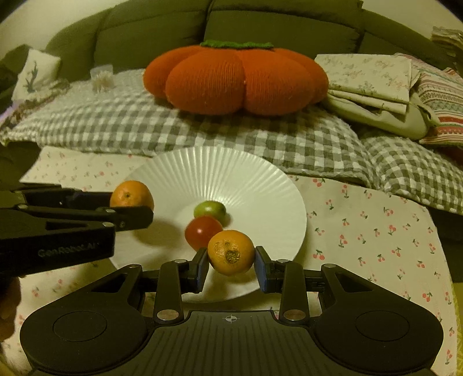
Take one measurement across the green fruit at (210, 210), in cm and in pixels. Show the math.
Physical size: about 3.4 cm
Opposite edges: (195, 207), (226, 214)
Size in the image = sqrt((226 - 195)^2 + (214 - 207)^2) = 32 px
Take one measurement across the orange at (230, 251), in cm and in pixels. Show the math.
Physical size: about 2.8 cm
Opposite edges: (225, 230), (236, 273)
Size in the image = sqrt((236 - 225)^2 + (273 - 230)^2) = 44 px
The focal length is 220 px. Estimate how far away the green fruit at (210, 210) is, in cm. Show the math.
Depth = focal length * physical size / size in the image = 220 * 3.4 / 32 = 23.4 cm
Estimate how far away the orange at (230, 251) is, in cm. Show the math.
Depth = focal length * physical size / size in the image = 220 * 2.8 / 44 = 14.0 cm
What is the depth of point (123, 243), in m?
0.187
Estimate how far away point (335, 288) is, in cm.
6.8
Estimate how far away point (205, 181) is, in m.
0.276
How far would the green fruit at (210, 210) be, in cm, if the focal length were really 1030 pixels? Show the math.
Depth = focal length * physical size / size in the image = 1030 * 3.4 / 32 = 109.4 cm
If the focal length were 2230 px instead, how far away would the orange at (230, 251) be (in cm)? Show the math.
Depth = focal length * physical size / size in the image = 2230 * 2.8 / 44 = 141.9 cm
